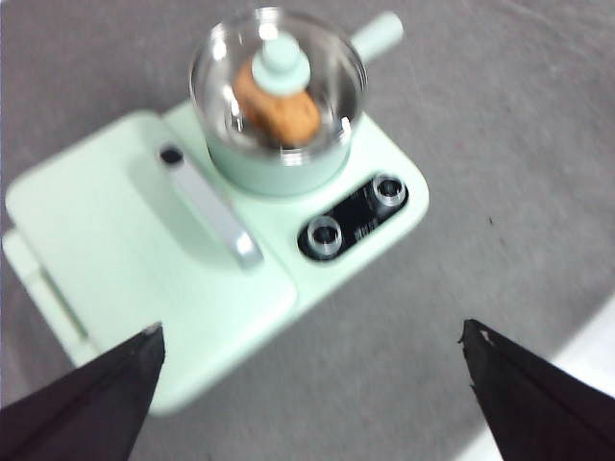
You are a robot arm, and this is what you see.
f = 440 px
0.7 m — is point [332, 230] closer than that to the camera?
Yes
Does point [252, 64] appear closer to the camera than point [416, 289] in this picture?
Yes
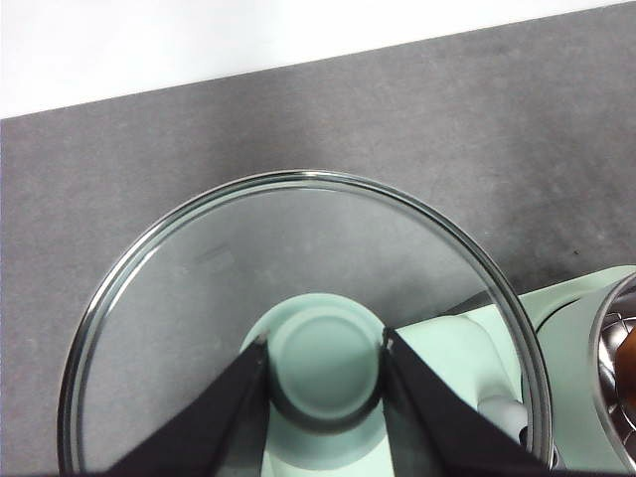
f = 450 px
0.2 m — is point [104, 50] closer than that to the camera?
No
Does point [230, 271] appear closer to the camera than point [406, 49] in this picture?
Yes
